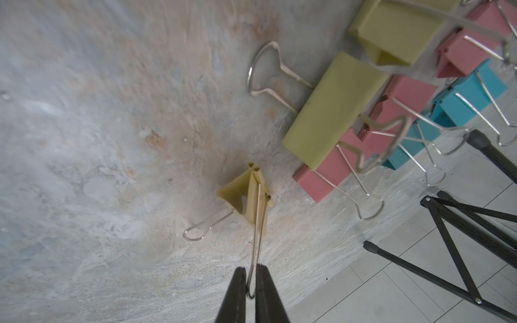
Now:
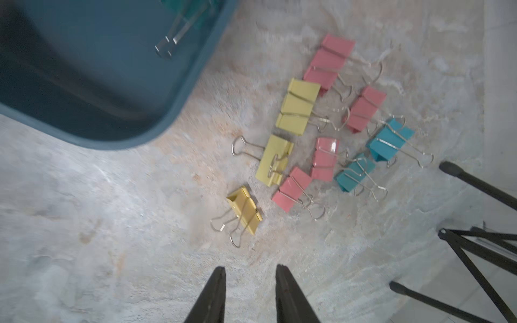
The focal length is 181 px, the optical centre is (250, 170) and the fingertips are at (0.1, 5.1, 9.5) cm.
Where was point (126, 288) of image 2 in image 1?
out of view
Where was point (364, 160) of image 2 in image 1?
[428, 123]
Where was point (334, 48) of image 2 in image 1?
out of view
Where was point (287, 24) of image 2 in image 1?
out of view
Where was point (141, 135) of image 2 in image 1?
out of view
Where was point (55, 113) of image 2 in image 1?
out of view
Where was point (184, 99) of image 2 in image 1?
out of view
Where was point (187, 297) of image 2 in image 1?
[149, 311]
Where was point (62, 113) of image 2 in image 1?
out of view
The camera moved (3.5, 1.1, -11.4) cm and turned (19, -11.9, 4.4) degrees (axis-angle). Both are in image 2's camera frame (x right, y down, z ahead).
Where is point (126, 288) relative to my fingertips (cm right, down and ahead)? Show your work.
In image 1: out of view, so can't triangulate
Estimated depth ≈ 20.9 cm
Right of the camera ≈ -14.3 cm
Down from the camera ≈ 12.6 cm
From the fingertips = (right, down, depth) - fingertips = (-14.3, 12.6, 20.9) - (0.1, 5.1, 9.5) = (-14.4, 7.5, 11.4) cm
Would closing now pinch that exact spot? no
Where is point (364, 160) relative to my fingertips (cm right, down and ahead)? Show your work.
In image 1: (428, 123)
Lens distortion: small
With the camera's turn undone = (428, 123) rotated by (-19, 11.9, -4.4) degrees = (506, 162)
Disparity in x = 506 - 364 = 142 px
Pixels from centre = 506 - 250 = 256 px
Depth = (focal length * move right - pixels from centre * move ahead) / disparity = (181 * 3.5 - 256 * (-11.4)) / 142 = (633.5 - (-2918.4)) / 142 = 3551.9 / 142 = 25.0 cm
Right of the camera = (x - centre x) * depth / focal length = (364 - 250) * 25.0 / 181 = 15.7 cm
Down from the camera = (y - centre y) * depth / focal length = (160 - 170) * 25.0 / 181 = -1.4 cm
From the fingertips = (right, down, depth) - fingertips = (15.7, -1.4, 25.0) - (0.1, 5.1, 9.5) = (15.6, -6.5, 15.5) cm
Would closing now pinch that exact spot? no
